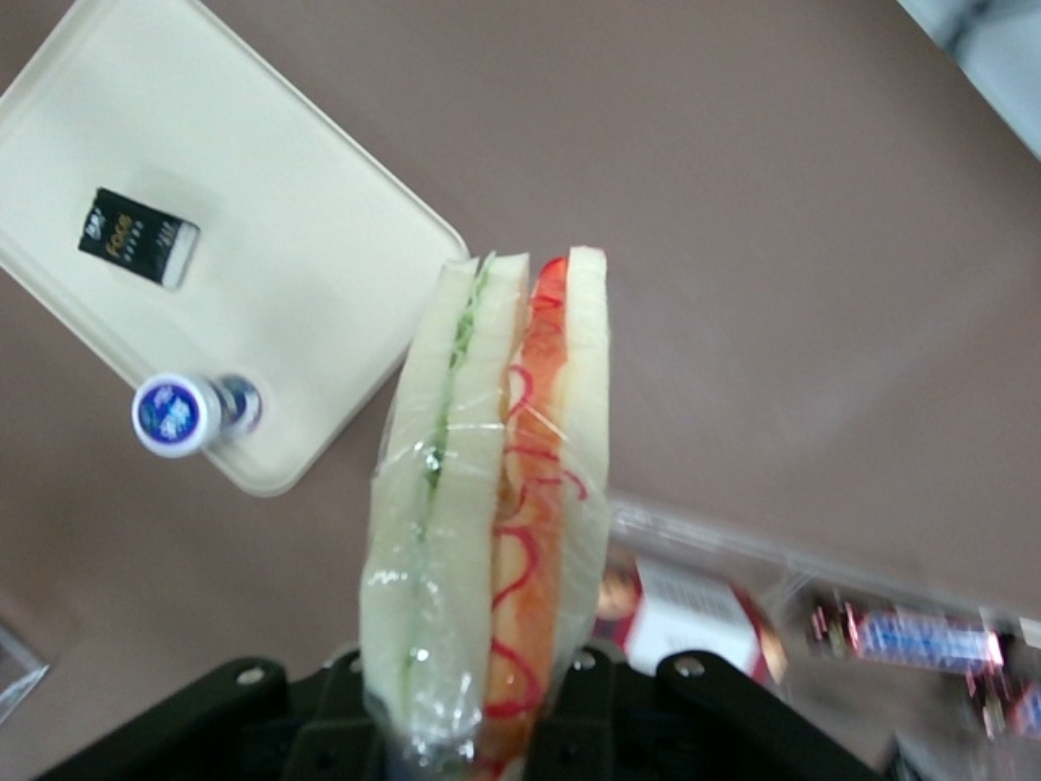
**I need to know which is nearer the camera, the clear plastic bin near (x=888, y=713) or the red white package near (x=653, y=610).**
The red white package is closer to the camera.

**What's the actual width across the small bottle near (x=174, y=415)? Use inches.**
My estimate is 2.1 in.

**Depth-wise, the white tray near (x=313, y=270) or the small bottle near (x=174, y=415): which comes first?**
The small bottle, by the look of it.

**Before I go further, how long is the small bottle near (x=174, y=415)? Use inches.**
Around 3.5 in long.

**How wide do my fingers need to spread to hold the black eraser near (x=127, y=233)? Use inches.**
Best guess: 1.9 in.

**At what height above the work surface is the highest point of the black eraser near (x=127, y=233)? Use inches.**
It reaches 1.7 in.

